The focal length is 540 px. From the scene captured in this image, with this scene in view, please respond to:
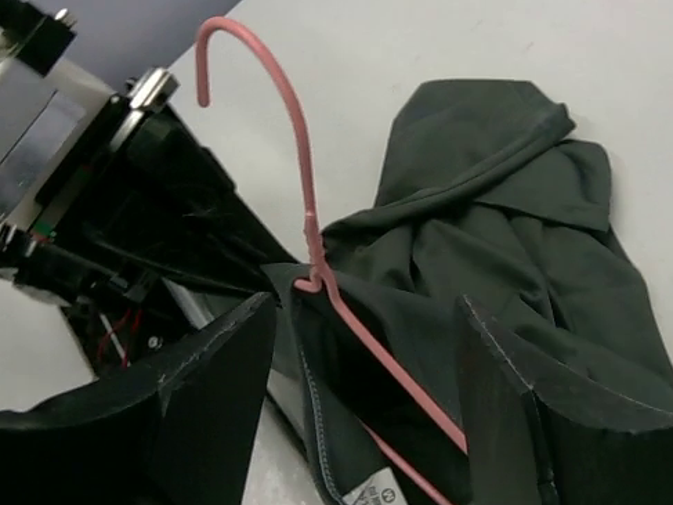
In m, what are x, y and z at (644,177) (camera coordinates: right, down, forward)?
(0.239, -0.058, 0.399)

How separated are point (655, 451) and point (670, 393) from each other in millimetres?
341

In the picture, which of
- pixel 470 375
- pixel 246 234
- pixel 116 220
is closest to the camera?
pixel 470 375

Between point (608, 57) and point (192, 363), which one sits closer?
point (192, 363)

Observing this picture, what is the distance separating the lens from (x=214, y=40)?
68.6 cm

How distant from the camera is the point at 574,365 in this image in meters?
0.348

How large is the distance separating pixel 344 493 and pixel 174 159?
0.174 m

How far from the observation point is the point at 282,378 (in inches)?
18.13

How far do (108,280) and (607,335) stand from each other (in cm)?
41.5

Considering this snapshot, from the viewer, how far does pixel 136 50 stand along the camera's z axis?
2.351 ft

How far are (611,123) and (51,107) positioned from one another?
0.415 m

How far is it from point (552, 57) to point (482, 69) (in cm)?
6.4

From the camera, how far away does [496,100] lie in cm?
45.5

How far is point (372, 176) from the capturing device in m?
0.506

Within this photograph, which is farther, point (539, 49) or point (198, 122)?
point (198, 122)

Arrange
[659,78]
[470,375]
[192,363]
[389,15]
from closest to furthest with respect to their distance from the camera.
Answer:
1. [192,363]
2. [470,375]
3. [659,78]
4. [389,15]

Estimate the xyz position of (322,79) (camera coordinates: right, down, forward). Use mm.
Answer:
(-15, -186, 583)

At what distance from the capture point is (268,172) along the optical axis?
56.2cm

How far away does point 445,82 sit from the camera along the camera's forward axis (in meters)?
0.484

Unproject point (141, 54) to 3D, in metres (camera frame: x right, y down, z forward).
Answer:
(-0.255, -0.260, 0.725)

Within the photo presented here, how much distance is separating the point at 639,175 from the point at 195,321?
40.5cm

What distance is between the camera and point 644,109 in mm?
420

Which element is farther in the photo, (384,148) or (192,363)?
(384,148)
